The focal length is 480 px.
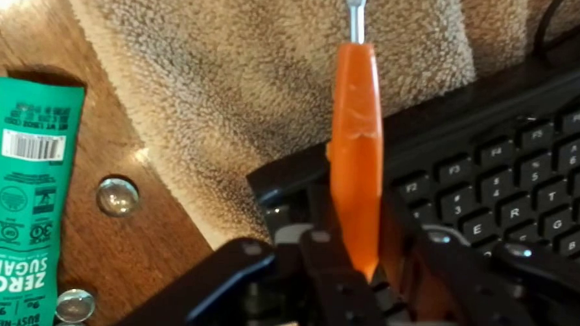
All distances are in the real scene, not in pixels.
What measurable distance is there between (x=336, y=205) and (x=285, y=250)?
31mm

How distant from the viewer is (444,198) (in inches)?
7.85

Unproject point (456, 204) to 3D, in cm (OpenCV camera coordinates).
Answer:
(6.9, 1.7, 20.3)

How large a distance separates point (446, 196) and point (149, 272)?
0.477 ft

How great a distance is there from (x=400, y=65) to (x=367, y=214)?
72mm

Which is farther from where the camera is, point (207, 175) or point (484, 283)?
point (207, 175)

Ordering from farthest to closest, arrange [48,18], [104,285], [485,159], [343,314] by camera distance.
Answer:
[104,285] > [485,159] > [48,18] > [343,314]

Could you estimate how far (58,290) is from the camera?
0.745 ft

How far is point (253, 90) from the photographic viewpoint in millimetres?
191

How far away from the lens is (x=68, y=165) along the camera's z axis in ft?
0.64

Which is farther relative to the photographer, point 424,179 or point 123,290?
point 123,290

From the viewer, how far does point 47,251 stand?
202 millimetres

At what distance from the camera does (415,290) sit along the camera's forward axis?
0.13 metres

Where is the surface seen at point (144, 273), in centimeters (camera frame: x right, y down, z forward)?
(-7.3, 5.5, 23.4)

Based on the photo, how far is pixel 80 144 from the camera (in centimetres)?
19.8

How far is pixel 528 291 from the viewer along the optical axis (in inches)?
4.63

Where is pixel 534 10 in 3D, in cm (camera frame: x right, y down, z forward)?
(10.6, -6.7, 21.4)

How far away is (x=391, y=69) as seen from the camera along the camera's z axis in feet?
0.64

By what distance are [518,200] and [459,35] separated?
7.8 cm

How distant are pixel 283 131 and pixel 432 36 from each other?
7.0cm

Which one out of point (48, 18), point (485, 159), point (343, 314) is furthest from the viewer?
point (485, 159)

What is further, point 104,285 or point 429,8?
point 104,285

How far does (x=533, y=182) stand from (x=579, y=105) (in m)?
0.04
